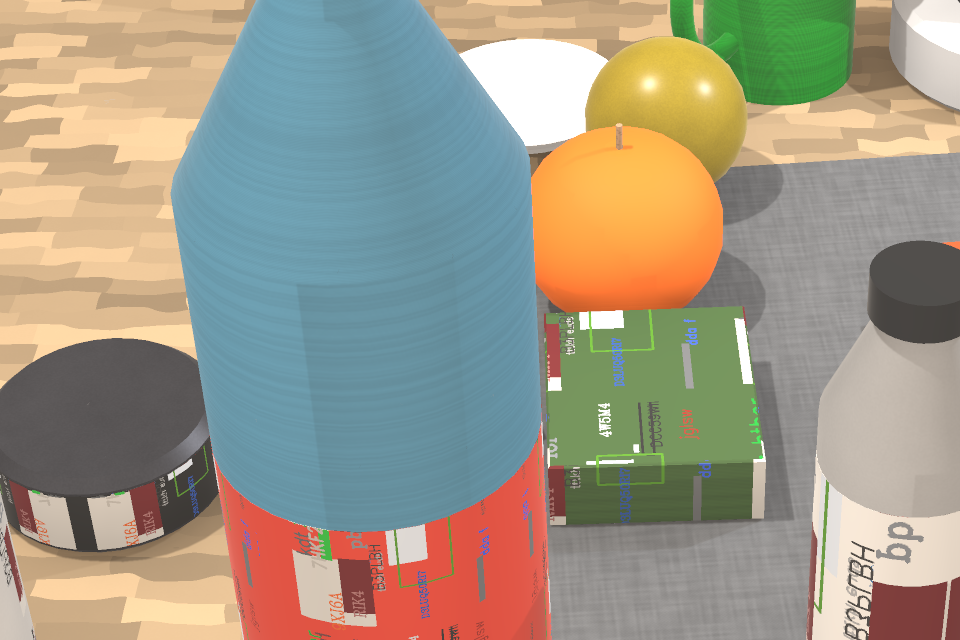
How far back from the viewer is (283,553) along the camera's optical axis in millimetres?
577

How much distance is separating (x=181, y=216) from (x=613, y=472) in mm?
272

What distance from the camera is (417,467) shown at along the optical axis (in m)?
0.552

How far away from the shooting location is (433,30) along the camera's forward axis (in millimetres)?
525

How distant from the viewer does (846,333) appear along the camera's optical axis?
2.831 ft

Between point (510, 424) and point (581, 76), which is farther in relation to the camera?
point (581, 76)

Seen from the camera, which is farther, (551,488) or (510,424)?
(551,488)

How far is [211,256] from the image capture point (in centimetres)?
52.7

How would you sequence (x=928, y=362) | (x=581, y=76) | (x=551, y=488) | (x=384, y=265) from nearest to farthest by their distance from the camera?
1. (x=384, y=265)
2. (x=928, y=362)
3. (x=551, y=488)
4. (x=581, y=76)

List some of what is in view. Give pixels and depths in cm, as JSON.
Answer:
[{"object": "can", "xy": [105, 445], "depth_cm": 78.3}, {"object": "ball", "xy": [673, 98], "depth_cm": 89.4}]

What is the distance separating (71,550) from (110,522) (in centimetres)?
2.1

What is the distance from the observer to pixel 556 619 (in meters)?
0.751

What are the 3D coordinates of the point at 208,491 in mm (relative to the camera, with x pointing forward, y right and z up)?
(799, -96, -61)

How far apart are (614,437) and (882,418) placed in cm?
16.6

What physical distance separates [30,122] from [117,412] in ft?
0.859

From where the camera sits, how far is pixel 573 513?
0.782 m

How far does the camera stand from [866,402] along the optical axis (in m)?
0.631

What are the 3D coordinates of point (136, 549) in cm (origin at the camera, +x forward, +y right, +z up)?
(79.1, -12.1, -8.1)
